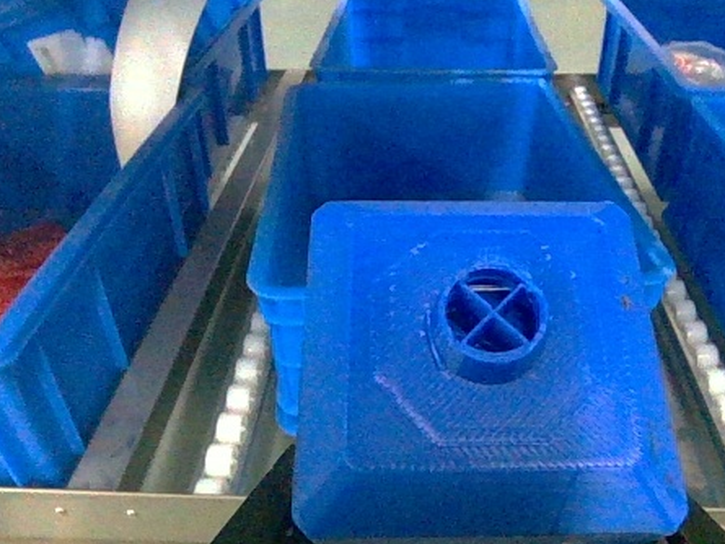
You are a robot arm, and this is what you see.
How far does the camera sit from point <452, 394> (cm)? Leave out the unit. 7.1
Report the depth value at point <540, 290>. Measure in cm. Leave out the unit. 7.6
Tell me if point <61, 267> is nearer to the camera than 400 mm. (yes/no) no
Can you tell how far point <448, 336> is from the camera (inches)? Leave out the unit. 2.8
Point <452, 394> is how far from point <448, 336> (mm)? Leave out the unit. 6
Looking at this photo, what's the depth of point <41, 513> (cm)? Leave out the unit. 53.4
